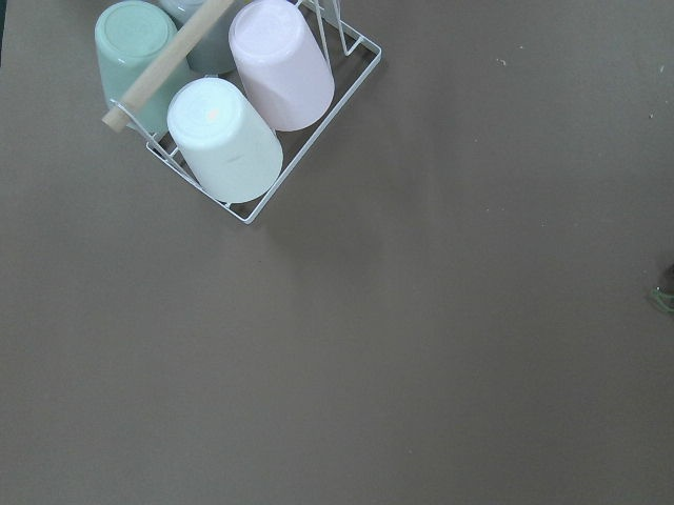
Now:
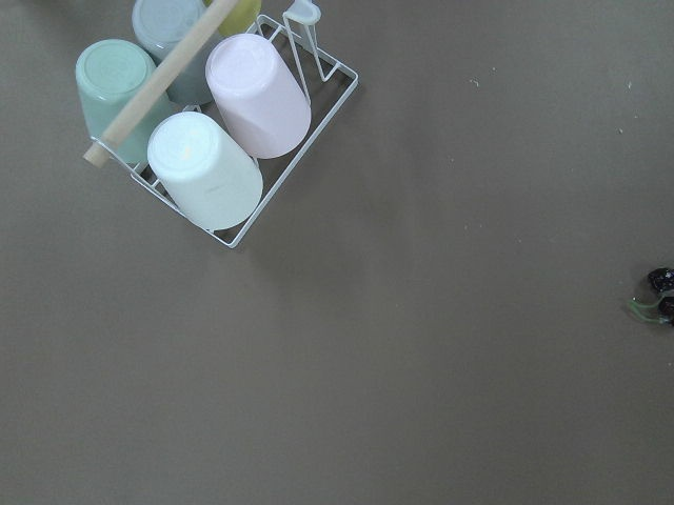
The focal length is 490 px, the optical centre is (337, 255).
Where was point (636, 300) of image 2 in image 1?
[660, 290]
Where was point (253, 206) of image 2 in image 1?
[271, 181]
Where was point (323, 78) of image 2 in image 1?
[346, 52]
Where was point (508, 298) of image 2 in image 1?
[528, 283]
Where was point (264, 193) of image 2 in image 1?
[283, 167]
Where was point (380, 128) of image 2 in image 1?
[403, 105]
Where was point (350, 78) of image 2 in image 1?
[373, 53]
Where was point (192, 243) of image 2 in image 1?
[207, 217]
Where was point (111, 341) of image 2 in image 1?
[123, 313]
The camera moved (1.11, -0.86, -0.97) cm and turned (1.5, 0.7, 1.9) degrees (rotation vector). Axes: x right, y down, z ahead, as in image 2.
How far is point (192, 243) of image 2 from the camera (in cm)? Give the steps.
Same point in image 1: (207, 217)
Lens distortion: small
With the camera's turn undone = (207, 217) rotated by (-1.5, -0.7, -1.9) degrees = (200, 234)
Parallax in y = 234 - 243 = -9 px, too small to triangulate
Depth ≈ 50.0 cm
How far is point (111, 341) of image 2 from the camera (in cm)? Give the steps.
Same point in image 1: (123, 313)
Lens distortion: small
With the camera's turn undone = (123, 313) rotated by (-1.5, -0.7, -1.9) degrees = (117, 334)
Parallax in y = 334 - 341 = -7 px, too small to triangulate
Depth ≈ 48.4 cm
